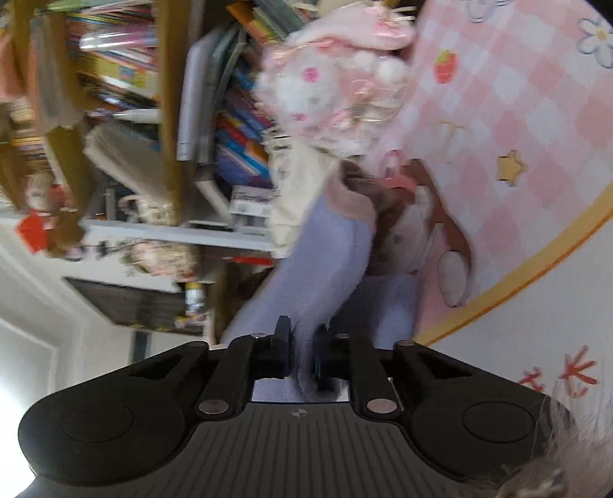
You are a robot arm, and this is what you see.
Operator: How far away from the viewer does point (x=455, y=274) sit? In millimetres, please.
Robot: 244 millimetres
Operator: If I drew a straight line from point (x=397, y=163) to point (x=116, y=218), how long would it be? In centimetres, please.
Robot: 67.8 centimetres
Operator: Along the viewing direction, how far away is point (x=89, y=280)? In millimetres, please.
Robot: 1639 millimetres
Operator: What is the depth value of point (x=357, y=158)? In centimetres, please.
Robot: 38.6 centimetres
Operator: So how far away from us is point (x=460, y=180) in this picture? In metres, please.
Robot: 0.246 metres
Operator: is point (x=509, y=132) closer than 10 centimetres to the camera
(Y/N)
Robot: N
